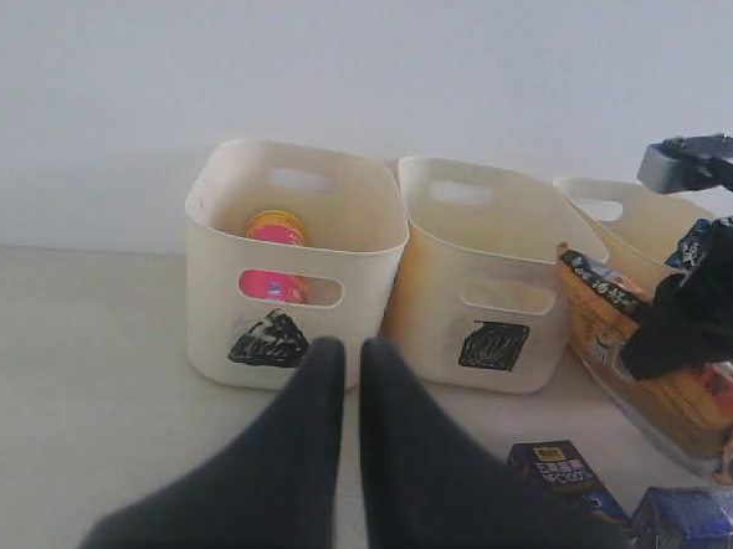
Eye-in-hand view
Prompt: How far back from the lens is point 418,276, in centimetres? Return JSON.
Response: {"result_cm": 50.5}

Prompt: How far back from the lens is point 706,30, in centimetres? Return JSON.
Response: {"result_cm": 63.6}

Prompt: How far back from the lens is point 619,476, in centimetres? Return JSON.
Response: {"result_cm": 49.3}

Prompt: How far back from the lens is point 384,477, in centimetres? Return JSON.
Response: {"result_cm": 6.9}

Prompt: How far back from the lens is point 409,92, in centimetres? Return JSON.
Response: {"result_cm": 62.5}

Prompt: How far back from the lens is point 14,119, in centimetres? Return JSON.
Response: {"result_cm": 57.4}

